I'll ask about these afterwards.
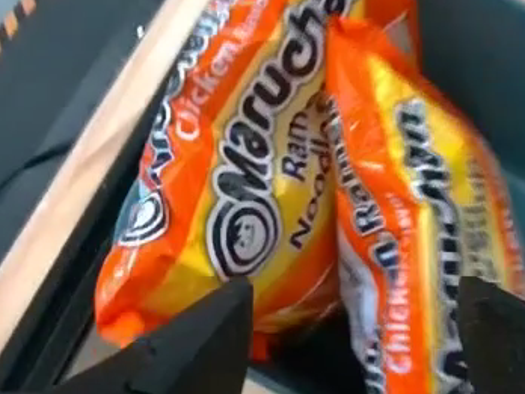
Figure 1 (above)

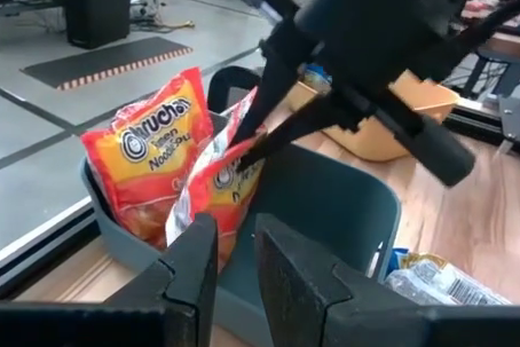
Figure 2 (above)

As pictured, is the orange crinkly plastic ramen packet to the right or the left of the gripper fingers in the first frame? right
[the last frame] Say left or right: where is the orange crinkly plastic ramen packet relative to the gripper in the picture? left
